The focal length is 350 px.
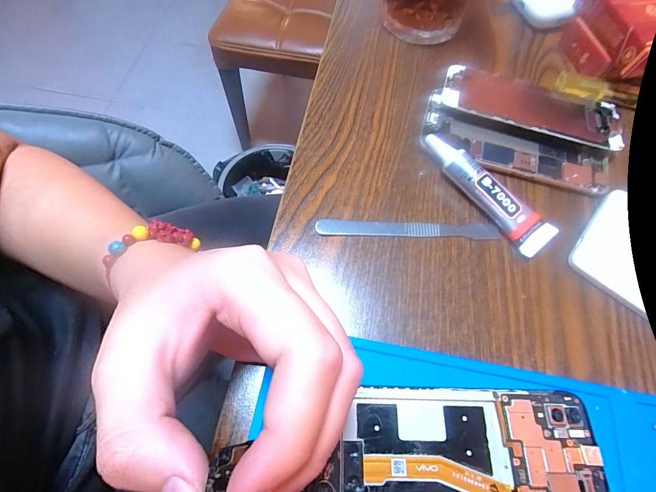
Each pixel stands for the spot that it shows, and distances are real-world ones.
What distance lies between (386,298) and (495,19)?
0.994ft

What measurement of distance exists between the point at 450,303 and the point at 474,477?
8.8 cm

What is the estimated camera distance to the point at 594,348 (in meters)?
0.20

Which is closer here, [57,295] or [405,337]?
[405,337]

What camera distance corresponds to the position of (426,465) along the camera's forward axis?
0.17m

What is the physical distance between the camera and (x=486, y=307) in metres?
0.21

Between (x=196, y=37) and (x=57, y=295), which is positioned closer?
(x=57, y=295)

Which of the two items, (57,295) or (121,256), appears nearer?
(121,256)

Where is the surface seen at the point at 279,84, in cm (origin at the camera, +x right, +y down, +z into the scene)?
(-18.1, -61.0, 130.5)

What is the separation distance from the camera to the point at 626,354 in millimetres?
203

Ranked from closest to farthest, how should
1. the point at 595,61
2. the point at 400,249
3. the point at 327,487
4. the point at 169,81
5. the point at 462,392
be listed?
the point at 327,487 → the point at 462,392 → the point at 400,249 → the point at 595,61 → the point at 169,81

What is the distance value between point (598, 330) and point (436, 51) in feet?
0.83

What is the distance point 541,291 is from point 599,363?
0.160ft

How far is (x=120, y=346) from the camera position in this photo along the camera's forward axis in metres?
0.13

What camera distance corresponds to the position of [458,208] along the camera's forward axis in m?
0.24

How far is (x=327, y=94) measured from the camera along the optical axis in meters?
0.28

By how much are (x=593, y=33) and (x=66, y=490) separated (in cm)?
56.0

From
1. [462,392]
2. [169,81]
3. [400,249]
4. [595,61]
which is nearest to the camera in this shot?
[462,392]

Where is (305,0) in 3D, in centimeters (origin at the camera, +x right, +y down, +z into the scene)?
(-5.5, -59.9, 84.2)

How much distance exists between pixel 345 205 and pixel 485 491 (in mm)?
174

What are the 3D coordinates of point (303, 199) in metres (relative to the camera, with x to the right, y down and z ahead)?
(-0.016, -0.032, 0.235)

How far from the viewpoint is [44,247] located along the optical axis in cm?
23.6

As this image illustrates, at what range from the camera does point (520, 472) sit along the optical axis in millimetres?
168
